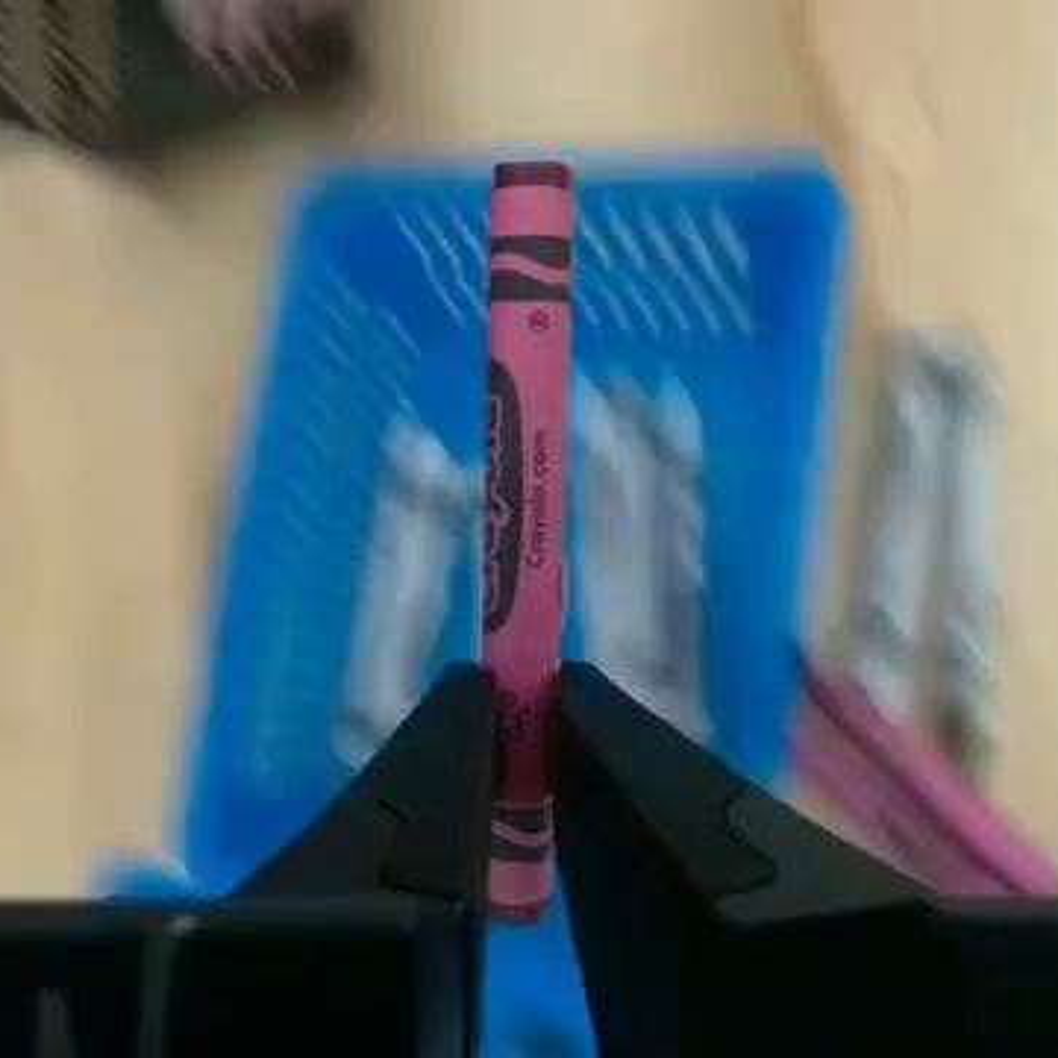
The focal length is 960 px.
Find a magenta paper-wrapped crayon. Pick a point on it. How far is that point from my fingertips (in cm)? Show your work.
Where the fingertips would meet: pixel (527, 699), depth ~ 10.9 cm
Magenta paper-wrapped crayon: pixel (524, 442), depth ~ 9.4 cm
Forward = object depth - fingertip depth = 9.4 - 10.9 = -1.5 cm
Right of the fingertips ~ -0.2 cm
Down from the fingertips ~ -2.8 cm
Total distance = sqrt(forward**2 + right**2 + down**2) = sqrt((-1.5)**2 + (-0.2)**2 + (-2.8)**2) = 3.2 cm
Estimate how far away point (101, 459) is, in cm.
28.6
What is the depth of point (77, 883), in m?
0.266
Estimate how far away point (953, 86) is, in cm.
21.9
